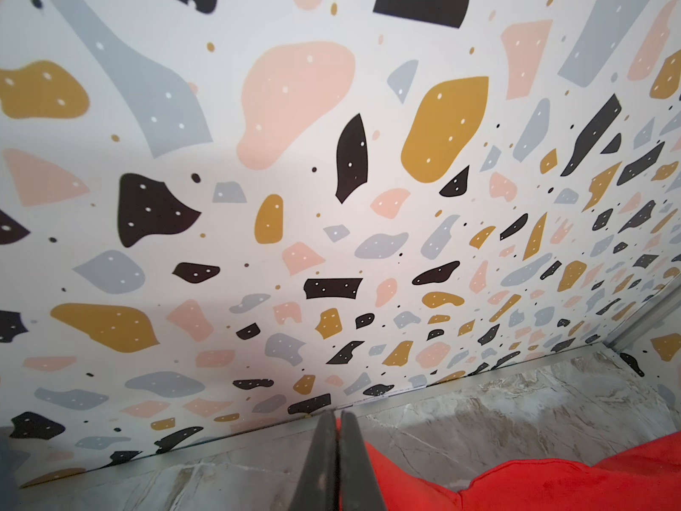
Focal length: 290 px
Answer this for the image: pixel column 658, row 115 closer to the camera than pixel column 171, row 239? Write 1 for yes and 0 for no.
Answer: 0
Relative to the camera, is pixel column 286, row 417 nearer than pixel column 250, row 317? Write 1 for yes and 0 for no.
Answer: 0
Which is the more faraway one, pixel column 77, row 142 or pixel column 642, row 277?
Answer: Pixel column 642, row 277.
What is the distance between the camera and pixel column 328, row 457?
Answer: Approx. 2.8in.
